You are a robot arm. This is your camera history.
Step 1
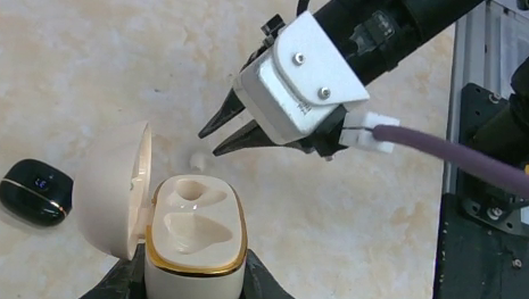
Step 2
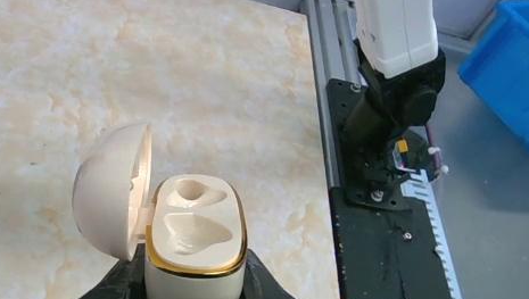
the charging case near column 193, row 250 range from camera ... 107 millimeters
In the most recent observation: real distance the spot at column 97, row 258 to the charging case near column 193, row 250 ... 325 millimeters
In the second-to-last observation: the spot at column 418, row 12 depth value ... 298 millimeters
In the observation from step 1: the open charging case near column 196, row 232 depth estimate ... 110 millimeters
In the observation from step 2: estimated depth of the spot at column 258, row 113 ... 592 millimeters
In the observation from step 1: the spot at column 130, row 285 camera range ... 103 millimeters
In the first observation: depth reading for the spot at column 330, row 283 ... 417 millimeters
